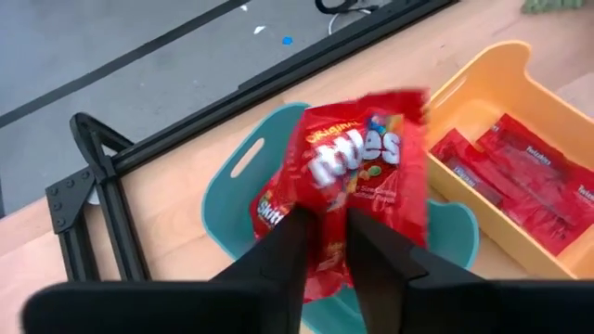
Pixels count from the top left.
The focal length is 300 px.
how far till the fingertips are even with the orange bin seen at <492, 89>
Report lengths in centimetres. 22.7
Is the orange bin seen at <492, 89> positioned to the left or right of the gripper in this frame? right
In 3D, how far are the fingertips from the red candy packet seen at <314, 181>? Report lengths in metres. 0.024
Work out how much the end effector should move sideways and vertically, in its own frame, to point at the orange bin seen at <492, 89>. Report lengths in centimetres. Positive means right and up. [19.1, 2.8]
